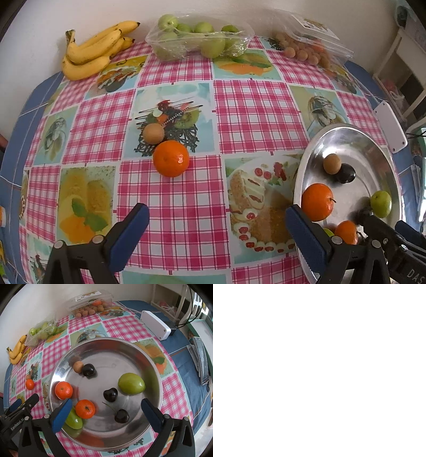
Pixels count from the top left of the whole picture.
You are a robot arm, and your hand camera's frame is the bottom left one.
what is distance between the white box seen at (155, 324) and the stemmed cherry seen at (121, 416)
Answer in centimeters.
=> ~25.9 centimeters
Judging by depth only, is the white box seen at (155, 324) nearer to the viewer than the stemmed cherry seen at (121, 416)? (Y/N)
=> N
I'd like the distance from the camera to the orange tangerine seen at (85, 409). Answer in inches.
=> It's roughly 5.1 inches from the lens.
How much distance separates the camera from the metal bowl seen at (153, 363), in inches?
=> I'd estimate 5.4 inches.
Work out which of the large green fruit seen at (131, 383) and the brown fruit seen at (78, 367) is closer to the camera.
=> Looks like the large green fruit.
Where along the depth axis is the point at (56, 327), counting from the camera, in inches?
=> Somewhere near 10.2 inches.
